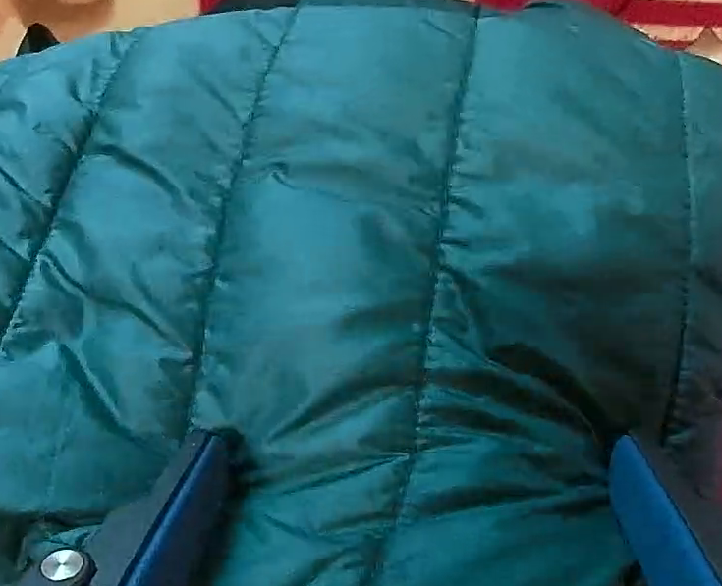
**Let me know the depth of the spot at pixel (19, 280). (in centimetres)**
About 12.4 centimetres

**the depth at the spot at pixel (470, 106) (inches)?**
About 5.0 inches

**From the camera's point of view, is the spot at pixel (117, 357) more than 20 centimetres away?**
No

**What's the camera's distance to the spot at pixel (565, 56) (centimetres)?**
About 13.1 centimetres

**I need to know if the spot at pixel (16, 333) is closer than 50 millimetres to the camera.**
No

